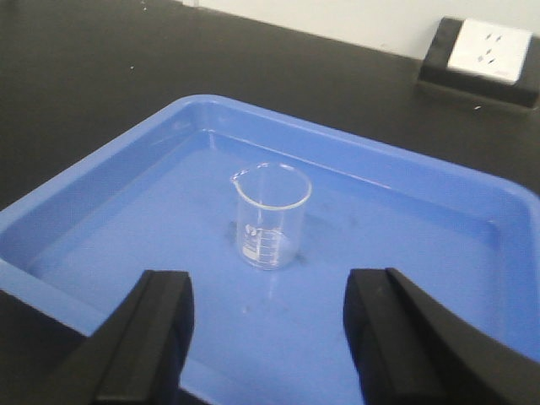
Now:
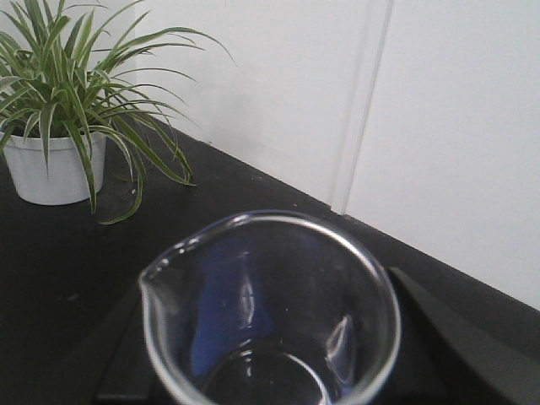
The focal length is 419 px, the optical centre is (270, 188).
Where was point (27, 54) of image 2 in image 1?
out of view
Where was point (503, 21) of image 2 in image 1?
out of view
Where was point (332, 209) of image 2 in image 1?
[184, 3]
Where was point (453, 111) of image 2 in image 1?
out of view
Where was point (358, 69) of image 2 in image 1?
out of view
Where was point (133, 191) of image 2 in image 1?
out of view
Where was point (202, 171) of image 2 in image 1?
out of view
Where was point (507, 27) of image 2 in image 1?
out of view
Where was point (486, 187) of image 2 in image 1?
out of view
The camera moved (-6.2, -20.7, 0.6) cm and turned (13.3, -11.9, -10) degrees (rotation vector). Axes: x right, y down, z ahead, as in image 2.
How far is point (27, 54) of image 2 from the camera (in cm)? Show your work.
Same point in image 1: out of view, so can't triangulate
Estimated depth ≈ 70.9 cm
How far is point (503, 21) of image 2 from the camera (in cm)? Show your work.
Same point in image 1: out of view, so can't triangulate
Estimated depth ≈ 58.3 cm
